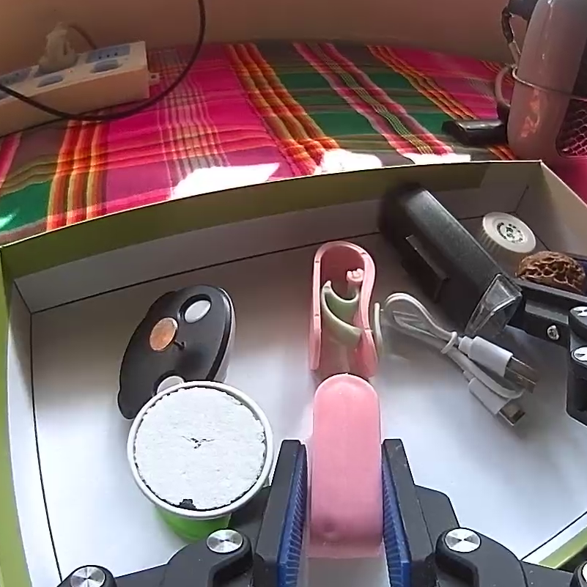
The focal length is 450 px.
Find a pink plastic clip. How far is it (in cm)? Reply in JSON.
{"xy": [345, 497], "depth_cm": 10.3}
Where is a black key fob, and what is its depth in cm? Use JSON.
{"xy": [182, 338], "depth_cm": 12.5}
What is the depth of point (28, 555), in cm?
8.2
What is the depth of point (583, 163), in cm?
30.2
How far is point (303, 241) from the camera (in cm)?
17.8
